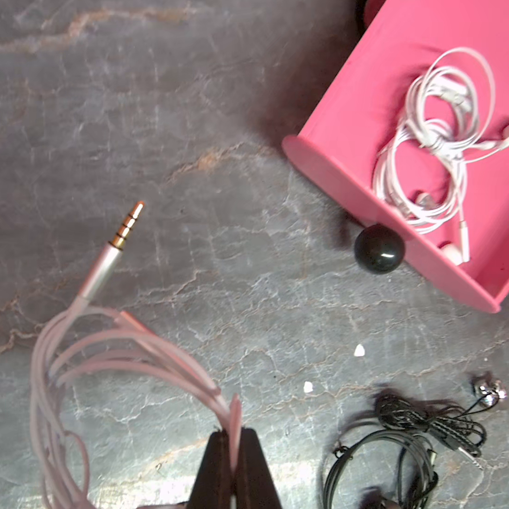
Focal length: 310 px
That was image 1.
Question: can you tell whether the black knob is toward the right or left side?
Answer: Right

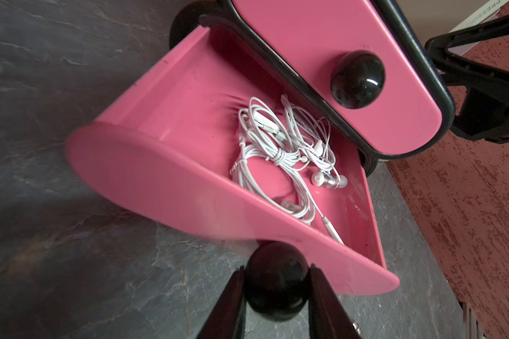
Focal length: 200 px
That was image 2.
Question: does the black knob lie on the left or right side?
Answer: Right

